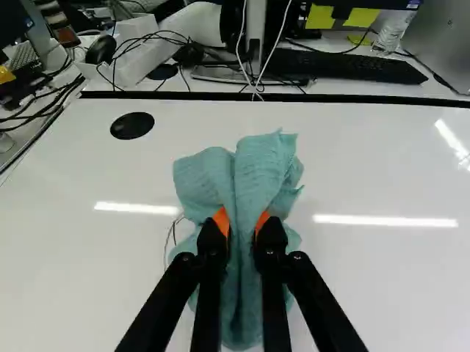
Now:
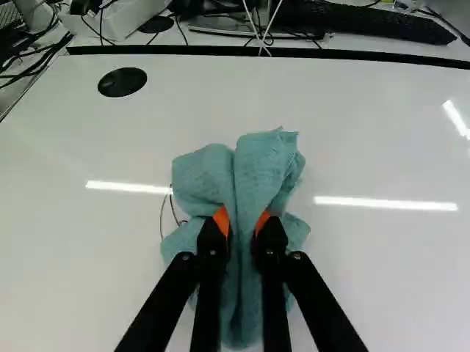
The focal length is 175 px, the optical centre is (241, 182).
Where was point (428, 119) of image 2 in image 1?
[402, 155]
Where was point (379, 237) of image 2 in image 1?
[359, 267]
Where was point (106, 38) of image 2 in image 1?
[117, 86]
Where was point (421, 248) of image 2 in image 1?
[398, 278]
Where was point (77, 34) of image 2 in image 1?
[91, 79]
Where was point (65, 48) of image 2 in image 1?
[79, 91]
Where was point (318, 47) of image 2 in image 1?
[302, 92]
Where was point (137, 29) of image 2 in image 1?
[145, 76]
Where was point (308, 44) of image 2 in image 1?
[293, 90]
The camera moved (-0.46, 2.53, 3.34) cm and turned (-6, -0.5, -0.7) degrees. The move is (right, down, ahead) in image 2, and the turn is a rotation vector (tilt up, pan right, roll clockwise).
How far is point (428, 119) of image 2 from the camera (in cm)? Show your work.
Match in image 1: (402, 155)
Lens distortion: too large to triangulate
Depth ~ 28.2 cm
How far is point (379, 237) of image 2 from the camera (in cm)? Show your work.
Match in image 1: (359, 267)
Lens distortion: small
Corrected for the turn = (359, 267) rotated by (6, 0.5, 0.7) degrees = (355, 247)
Shift in x = 355 - 379 = -24 px
Pixels from centre = 355 - 241 = 114 px
Depth = (focal length * move right - pixels from centre * move ahead) / shift = (175 * (-0.46) - 114 * 3.34) / (-24) = (-80.5 - 380.76) / (-24) = -461.26 / (-24) = 19.2 cm
